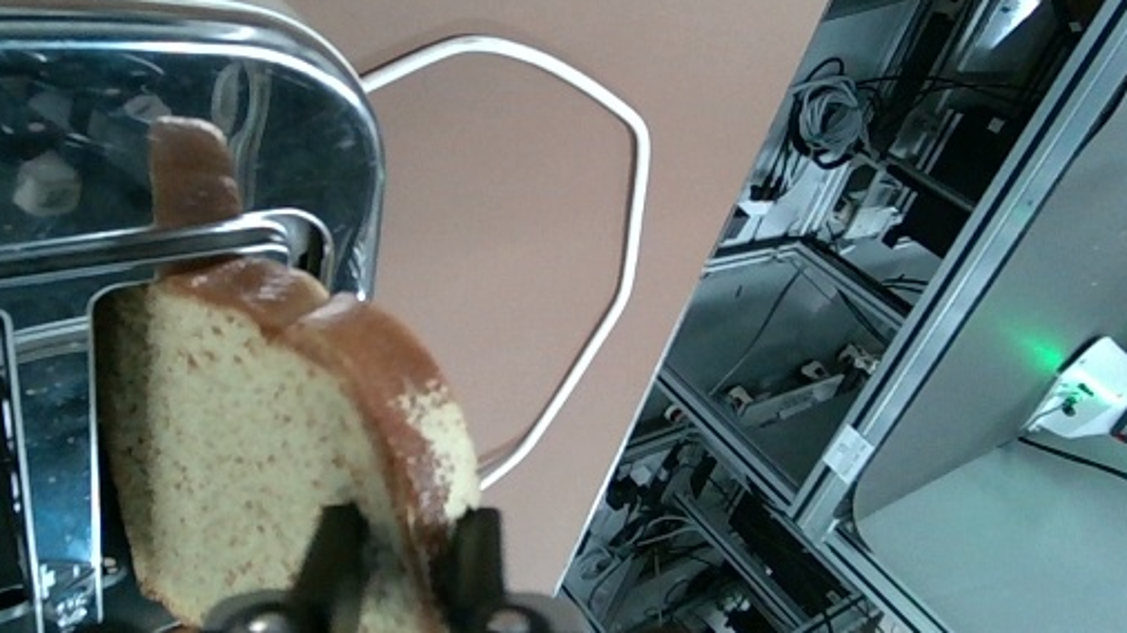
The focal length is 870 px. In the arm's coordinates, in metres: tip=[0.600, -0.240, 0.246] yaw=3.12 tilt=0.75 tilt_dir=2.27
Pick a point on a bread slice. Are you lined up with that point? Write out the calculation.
Bread slice: at (277, 451)
Spot straight below the gripper: (92, 65)
Error right in the image: about -0.014 m (as if seen from straight overhead; perspective puts the point's pixel right of the landing spot)
Error up in the image: about 0.011 m (as if seen from straight overhead; perspective puts the point's pixel below the landing spot)
Image right, in the arm's axes = (cos(yaw), sin(yaw)) = (cos(3.12), sin(3.12)) = (-1.000, 0.022)
Image up, in the arm's axes = (-sin(yaw), cos(yaw)) = (-0.022, -1.000)
Move = error right * image right + error up * image up = -0.014 * (-1.000, 0.022) + 0.011 * (-0.022, -1.000) = (0.014, -0.011) m
Goal = tip + move = (0.600, -0.240) + (0.014, -0.011) = (0.614, -0.251) m
Length of the move = sqrt(0.014^2 + (-0.011)^2) = 0.018 m
Lined up (within 0.02 m)? 0.018 < 0.02, so yes
